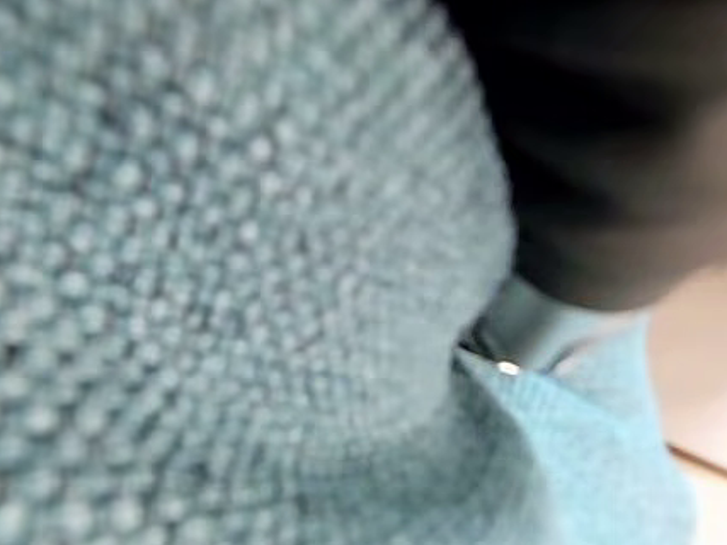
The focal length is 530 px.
**Question:** What's the as-the-crow-flies distance from point (x=407, y=535) to point (x=595, y=28) (millimetres)?
**Answer:** 61 mm

**Question:** Quick one: depth of point (x=595, y=28) (millimetres)?
**Answer:** 47 mm

**Question:** Does point (x=377, y=365) fall at a range of less than 40 mm from the camera?
**Answer:** No

**Question:** depth from camera for point (x=397, y=188)
Measure in millimetres.
**Answer:** 59 mm

**Question:** What distance is point (x=421, y=220) from the camera at (millimetres)?
**Answer:** 62 mm

